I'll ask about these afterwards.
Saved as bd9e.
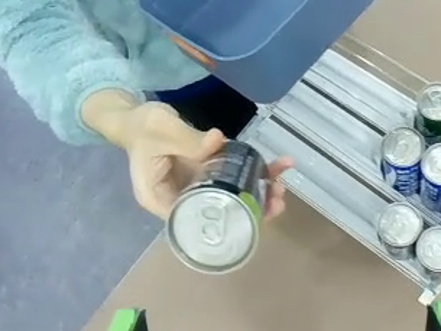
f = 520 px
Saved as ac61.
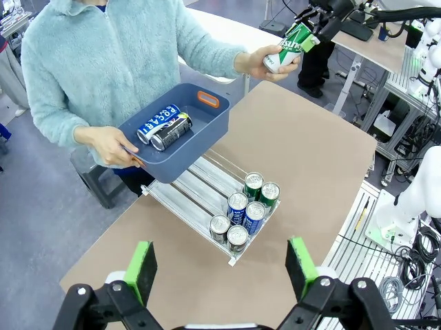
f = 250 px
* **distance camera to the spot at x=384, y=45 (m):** 1.452
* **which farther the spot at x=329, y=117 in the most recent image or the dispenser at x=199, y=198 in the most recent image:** spot at x=329, y=117 in the most recent image
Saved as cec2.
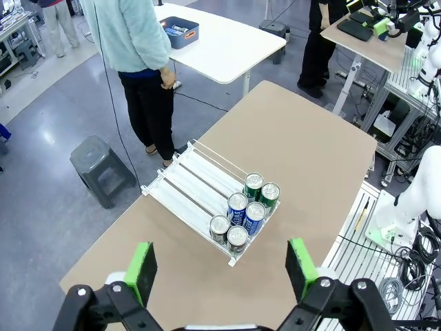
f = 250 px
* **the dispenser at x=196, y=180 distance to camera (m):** 0.822
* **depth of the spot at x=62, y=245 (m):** 1.537
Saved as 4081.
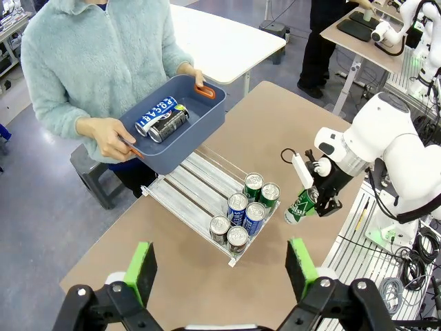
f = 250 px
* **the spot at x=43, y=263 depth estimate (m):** 1.441
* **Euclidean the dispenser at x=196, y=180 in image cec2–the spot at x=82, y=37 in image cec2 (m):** 3.942
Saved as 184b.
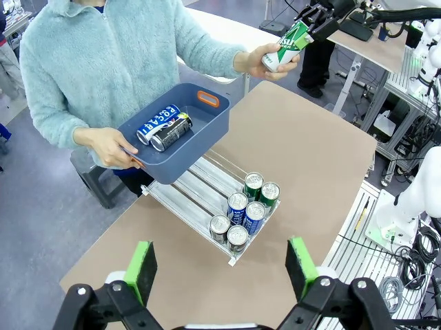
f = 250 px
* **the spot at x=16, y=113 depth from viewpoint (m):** 2.356
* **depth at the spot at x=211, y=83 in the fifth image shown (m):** 2.436
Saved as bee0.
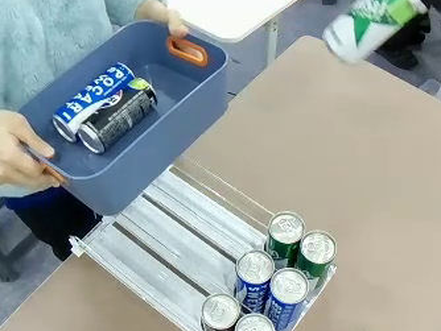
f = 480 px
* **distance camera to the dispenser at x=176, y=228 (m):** 0.816
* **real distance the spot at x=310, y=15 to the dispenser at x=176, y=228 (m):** 2.213
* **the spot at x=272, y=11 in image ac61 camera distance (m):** 3.461
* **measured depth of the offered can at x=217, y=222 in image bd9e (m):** 0.286
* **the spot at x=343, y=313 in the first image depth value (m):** 0.675
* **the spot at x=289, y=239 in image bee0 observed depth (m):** 0.649
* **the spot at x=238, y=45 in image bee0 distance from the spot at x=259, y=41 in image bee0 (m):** 0.121
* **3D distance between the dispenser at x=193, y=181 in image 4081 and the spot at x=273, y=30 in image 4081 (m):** 2.490
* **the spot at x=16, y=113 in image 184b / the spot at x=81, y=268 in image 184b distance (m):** 2.961
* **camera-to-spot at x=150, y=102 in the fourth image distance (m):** 0.681
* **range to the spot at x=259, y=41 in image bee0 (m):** 2.495
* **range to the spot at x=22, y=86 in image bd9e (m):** 0.522
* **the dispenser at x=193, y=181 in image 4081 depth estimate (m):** 0.822
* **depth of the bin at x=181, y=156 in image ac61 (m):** 0.581
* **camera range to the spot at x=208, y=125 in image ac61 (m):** 0.593
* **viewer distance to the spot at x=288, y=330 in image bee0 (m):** 0.675
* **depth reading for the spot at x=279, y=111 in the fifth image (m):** 1.002
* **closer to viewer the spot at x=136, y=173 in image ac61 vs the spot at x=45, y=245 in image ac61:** spot at x=136, y=173 in image ac61
